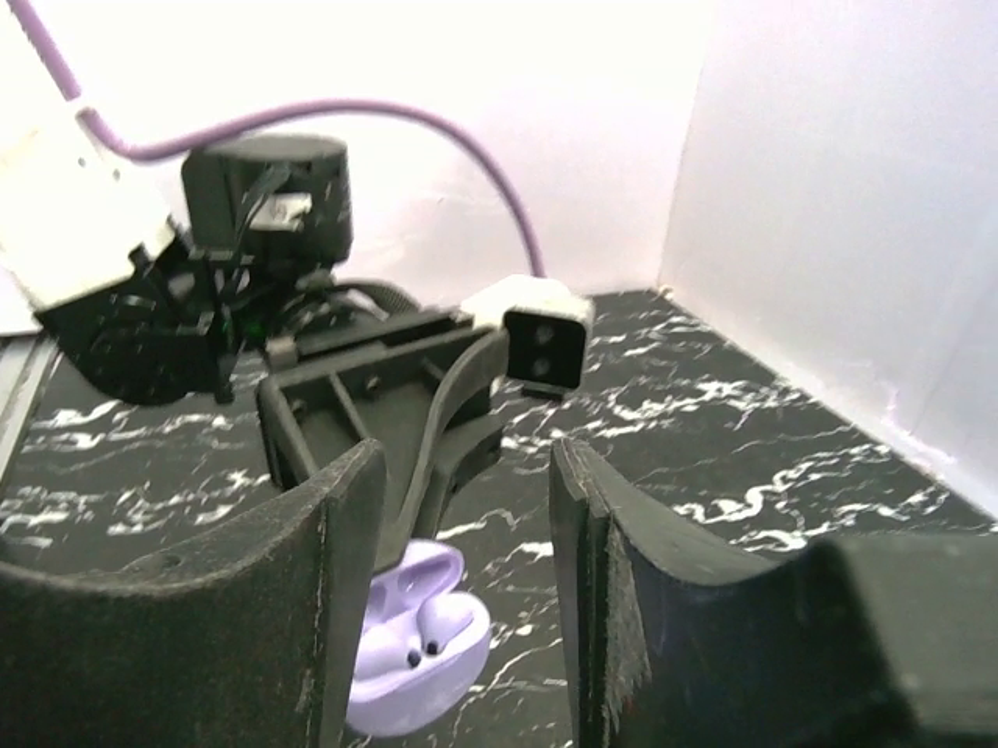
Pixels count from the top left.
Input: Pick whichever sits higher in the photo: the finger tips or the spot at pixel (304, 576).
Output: In the photo, the finger tips appear higher than the spot at pixel (304, 576).
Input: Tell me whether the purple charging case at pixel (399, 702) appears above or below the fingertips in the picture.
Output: In the picture, the purple charging case at pixel (399, 702) is below the fingertips.
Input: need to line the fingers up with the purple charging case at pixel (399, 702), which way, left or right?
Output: Left.
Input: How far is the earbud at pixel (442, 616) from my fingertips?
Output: Close to 6.2 cm.
